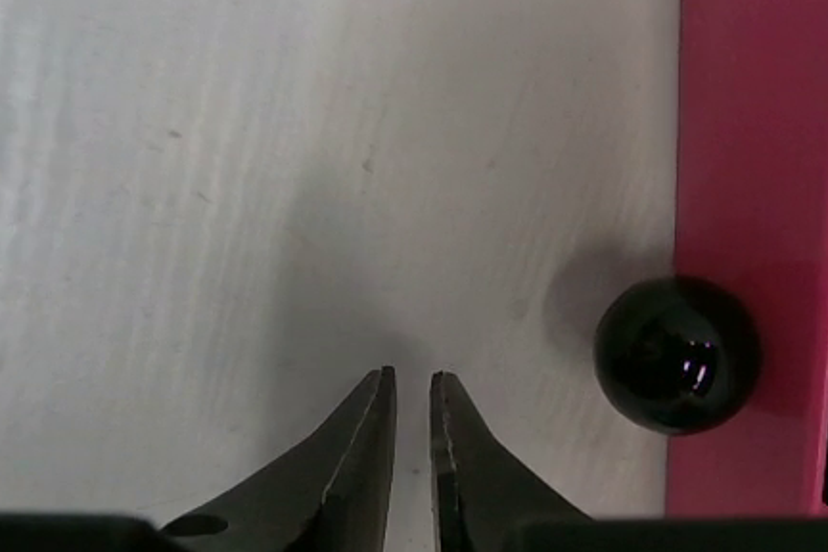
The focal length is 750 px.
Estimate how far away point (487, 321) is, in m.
0.156
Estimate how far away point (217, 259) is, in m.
0.137
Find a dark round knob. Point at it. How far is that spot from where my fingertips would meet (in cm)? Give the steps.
Where the fingertips would meet: at (411, 386), depth ≈ 14.9 cm
Dark round knob: at (679, 353), depth ≈ 13.3 cm
Forward = object depth - fingertip depth = 13.3 - 14.9 = -1.6 cm
Right of the fingertips ≈ 4.8 cm
Down from the fingertips ≈ -0.8 cm
Distance = sqrt(forward^2 + right^2 + down^2) = sqrt((-1.6)^2 + 4.8^2 + (-0.8)^2) = 5.1 cm
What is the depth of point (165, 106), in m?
0.128
